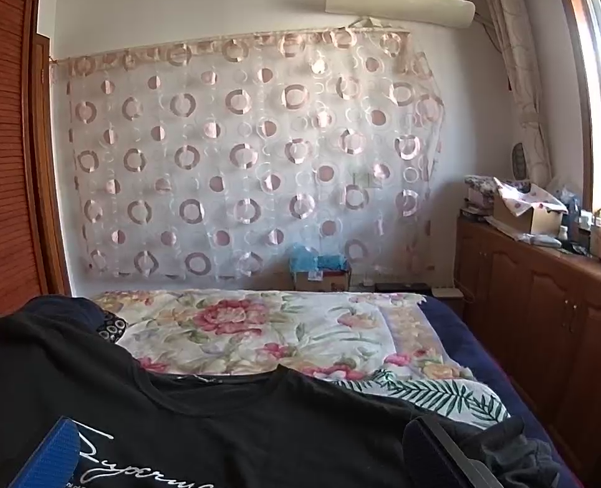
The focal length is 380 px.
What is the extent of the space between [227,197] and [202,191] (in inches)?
5.76

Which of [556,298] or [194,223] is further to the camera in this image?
[194,223]

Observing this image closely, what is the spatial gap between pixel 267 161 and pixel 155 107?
744 mm

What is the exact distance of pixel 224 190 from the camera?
218.9 cm

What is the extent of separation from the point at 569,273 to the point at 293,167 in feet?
4.962

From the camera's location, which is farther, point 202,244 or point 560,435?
point 202,244

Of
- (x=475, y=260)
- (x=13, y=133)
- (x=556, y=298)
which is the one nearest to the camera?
(x=13, y=133)

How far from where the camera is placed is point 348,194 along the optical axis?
220.1 cm

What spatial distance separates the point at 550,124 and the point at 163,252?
7.874 ft

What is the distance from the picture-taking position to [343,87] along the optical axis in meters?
2.106

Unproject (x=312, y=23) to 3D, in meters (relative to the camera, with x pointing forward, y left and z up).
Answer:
(2.047, -0.115, 1.316)

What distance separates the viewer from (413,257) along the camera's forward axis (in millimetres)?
2248

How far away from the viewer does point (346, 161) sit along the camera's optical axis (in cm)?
217.2

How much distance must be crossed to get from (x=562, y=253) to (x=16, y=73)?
2099mm

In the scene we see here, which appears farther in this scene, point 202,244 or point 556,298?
point 202,244

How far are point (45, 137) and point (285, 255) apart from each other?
1450 millimetres

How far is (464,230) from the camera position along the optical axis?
2188 millimetres

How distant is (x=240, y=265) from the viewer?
225.5 cm

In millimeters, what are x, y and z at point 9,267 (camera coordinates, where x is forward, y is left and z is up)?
(943, 877, -36)

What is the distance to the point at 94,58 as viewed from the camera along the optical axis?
203.3 centimetres

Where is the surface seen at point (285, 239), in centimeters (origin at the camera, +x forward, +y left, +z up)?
(223.7, 8.3, 2.9)

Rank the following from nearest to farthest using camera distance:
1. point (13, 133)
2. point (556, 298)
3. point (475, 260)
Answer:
point (13, 133) → point (556, 298) → point (475, 260)

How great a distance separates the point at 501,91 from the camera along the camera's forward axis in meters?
2.115
